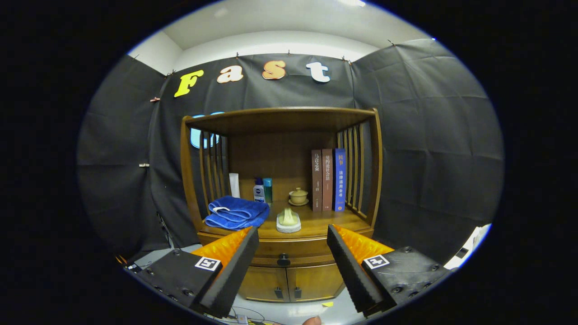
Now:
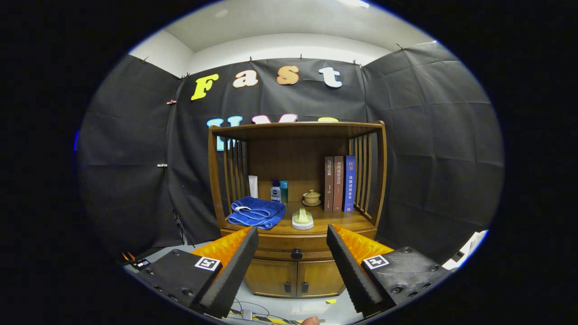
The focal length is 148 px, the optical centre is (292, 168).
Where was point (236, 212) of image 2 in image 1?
[214, 214]
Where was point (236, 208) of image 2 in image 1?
[214, 209]
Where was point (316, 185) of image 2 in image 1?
[303, 183]
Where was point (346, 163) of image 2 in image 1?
[335, 157]
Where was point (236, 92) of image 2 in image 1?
[220, 87]
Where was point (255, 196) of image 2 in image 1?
[237, 195]
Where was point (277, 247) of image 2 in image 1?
[261, 252]
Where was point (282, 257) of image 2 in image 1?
[268, 263]
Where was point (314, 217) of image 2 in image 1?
[302, 218]
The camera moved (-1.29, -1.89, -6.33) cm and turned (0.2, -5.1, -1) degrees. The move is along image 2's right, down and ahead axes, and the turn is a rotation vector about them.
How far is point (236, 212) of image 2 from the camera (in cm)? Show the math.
Match in image 1: (214, 214)
Lens distortion: too large to triangulate
Estimated depth ~ 50.3 cm
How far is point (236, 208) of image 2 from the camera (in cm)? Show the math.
Match in image 1: (214, 209)
Lens distortion: too large to triangulate
Estimated depth ~ 50.4 cm
